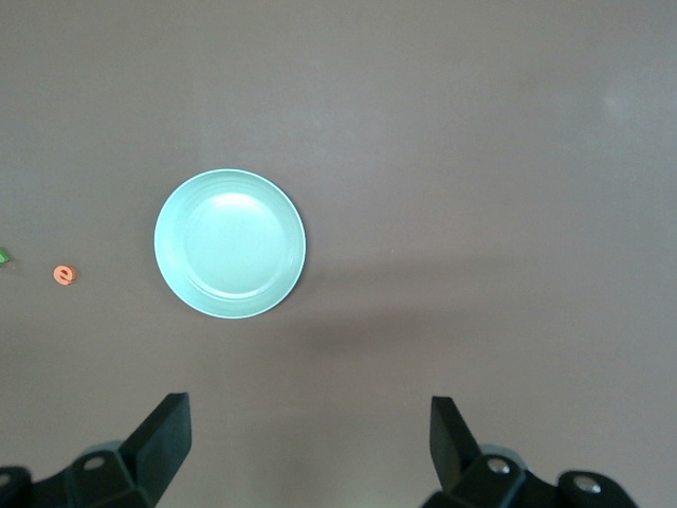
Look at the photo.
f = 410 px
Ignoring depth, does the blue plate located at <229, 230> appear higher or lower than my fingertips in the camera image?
Higher.
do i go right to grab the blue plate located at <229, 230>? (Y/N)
N
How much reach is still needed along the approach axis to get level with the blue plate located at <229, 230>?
Approximately 40.3 centimeters.
